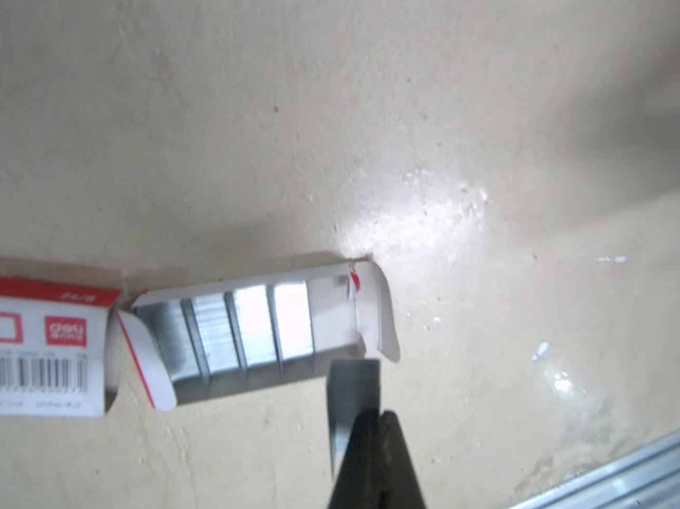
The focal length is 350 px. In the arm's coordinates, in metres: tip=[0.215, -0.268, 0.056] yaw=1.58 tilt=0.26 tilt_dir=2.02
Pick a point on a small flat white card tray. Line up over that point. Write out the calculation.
Small flat white card tray: pixel (374, 308)
Where the gripper would land: (345, 332)
Error right in the picture ≈ 0.011 m
Error up in the picture ≈ 0.008 m
Picture right, in the arm's axes = (cos(yaw), sin(yaw)) = (cos(1.58), sin(1.58)) = (-0.009, 1.000)
Picture up, in the arm's axes = (-sin(yaw), cos(yaw)) = (-1.000, -0.009)
Move = error right × picture right + error up × picture up = 0.011 × (-0.009, 1.000) + 0.008 × (-1.000, -0.009) = (-0.008, 0.011) m
Goal = tip + move = (0.215, -0.268) + (-0.008, 0.011) = (0.207, -0.257) m
Length of the move = √((-0.008)² + 0.011²) = 0.014 m
Lined up already (within 0.02 m)? 0.014 < 0.02, so yes
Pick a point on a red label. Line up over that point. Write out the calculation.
Red label: pixel (67, 331)
Where the gripper would land: (345, 332)
Error right in the picture ≈ -0.082 m
Error up in the picture ≈ 0.020 m
Picture right, in the arm's axes = (cos(yaw), sin(yaw)) = (cos(1.58), sin(1.58)) = (-0.009, 1.000)
Picture up, in the arm's axes = (-sin(yaw), cos(yaw)) = (-1.000, -0.009)
Move = error right × picture right + error up × picture up = -0.082 × (-0.009, 1.000) + 0.020 × (-1.000, -0.009) = (-0.019, -0.082) m
Goal = tip + move = (0.215, -0.268) + (-0.019, -0.082) = (0.196, -0.350) m
Length of the move = √((-0.019)² + (-0.082)²) = 0.084 m
Lined up already (within 0.02 m)? 0.084 ≥ 0.02, so no
